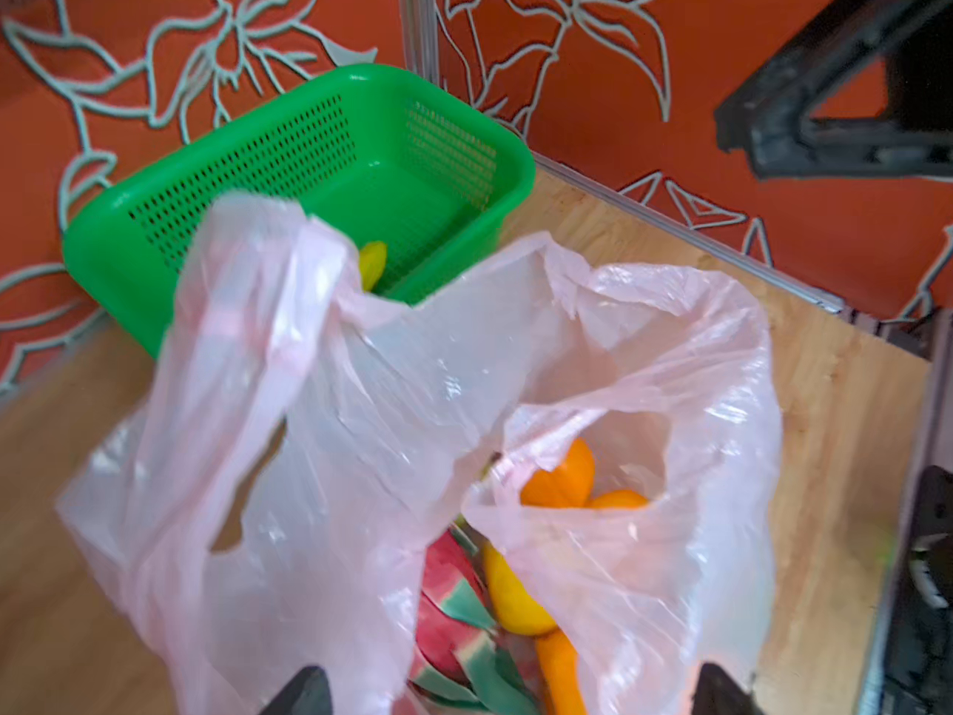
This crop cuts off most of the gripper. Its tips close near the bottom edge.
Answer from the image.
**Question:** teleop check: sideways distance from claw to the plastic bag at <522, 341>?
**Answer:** 12 mm right.

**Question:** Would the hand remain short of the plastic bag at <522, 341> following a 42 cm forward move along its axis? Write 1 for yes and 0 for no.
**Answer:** 0

